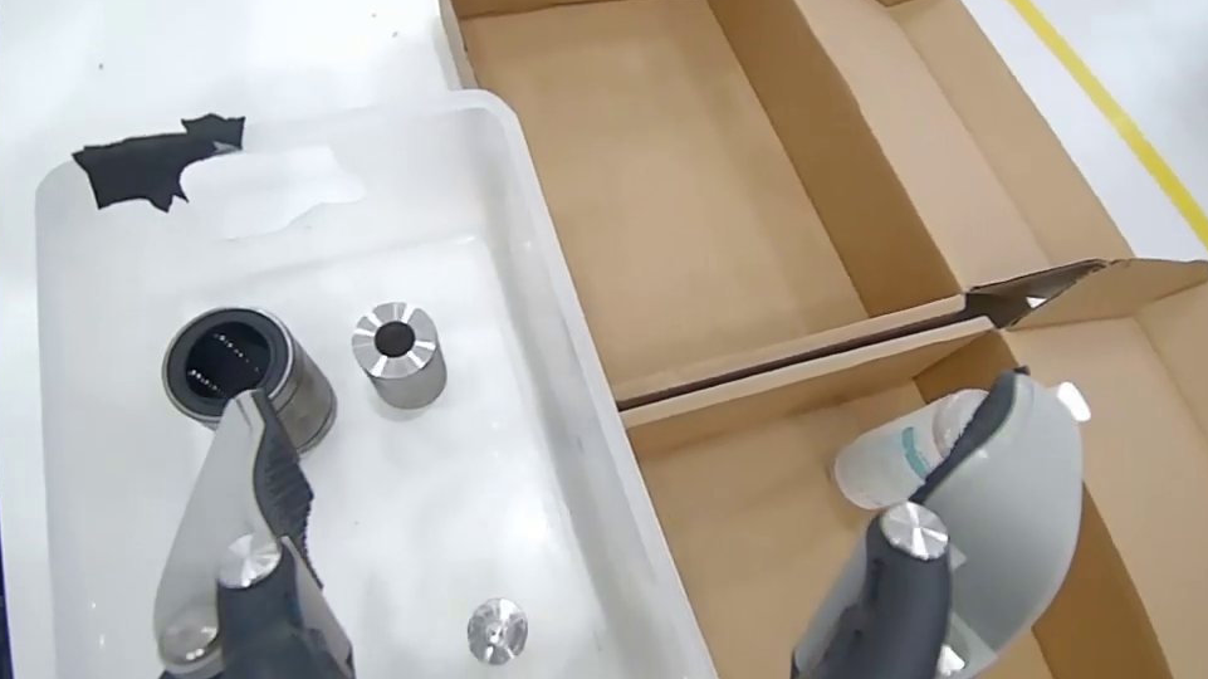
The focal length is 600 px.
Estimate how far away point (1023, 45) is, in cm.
151.4
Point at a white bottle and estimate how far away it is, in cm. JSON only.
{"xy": [890, 460], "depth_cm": 27.5}
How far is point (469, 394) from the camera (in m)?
0.322
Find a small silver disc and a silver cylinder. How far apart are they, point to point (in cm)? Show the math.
Small silver disc: at (498, 626), depth ≈ 27.3 cm
Silver cylinder: at (399, 353), depth ≈ 28.7 cm
Gap in the image plane ≈ 13.4 cm
Depth gap = 28.7 - 27.3 = 1.4 cm
Total distance = sqrt(gap in the image plane^2 + depth gap^2) = sqrt(13.4^2 + 1.4^2) = 13.5 cm
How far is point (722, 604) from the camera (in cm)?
29.3
